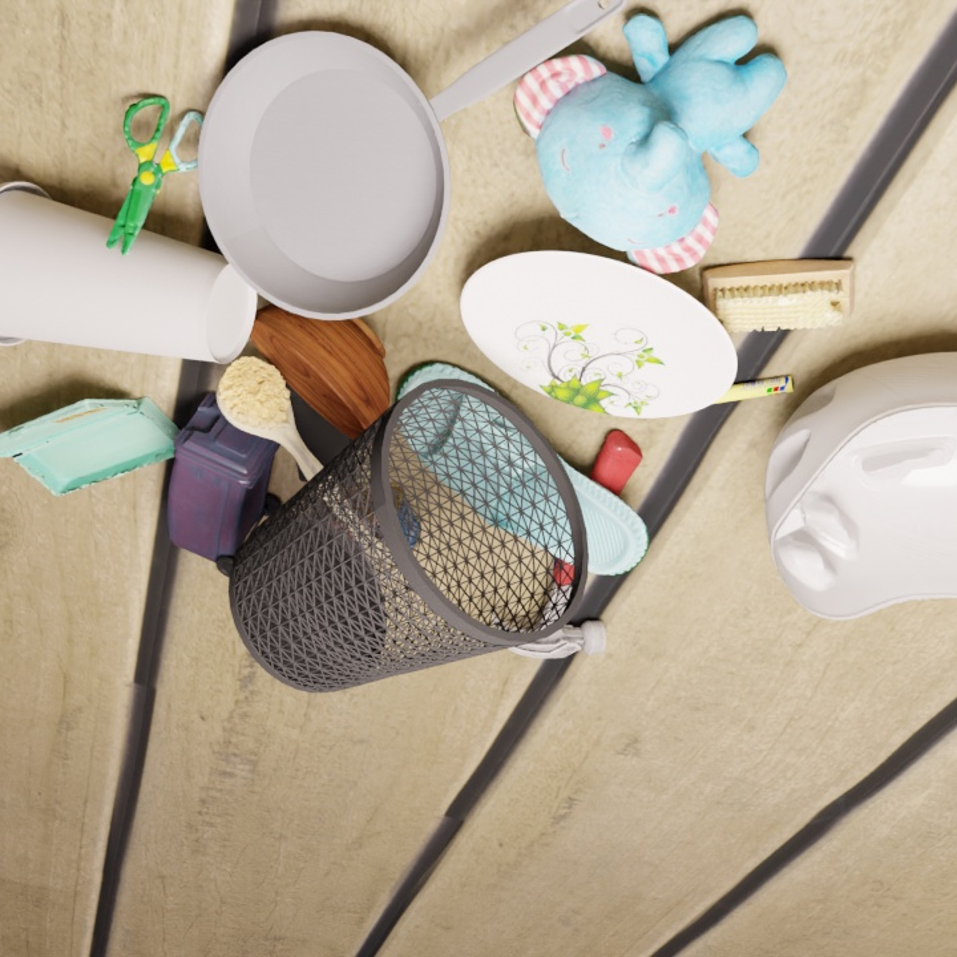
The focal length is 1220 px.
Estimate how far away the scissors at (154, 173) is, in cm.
92.0
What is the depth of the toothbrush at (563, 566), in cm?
121.8
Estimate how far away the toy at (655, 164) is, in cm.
83.4
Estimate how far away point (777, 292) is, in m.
0.935
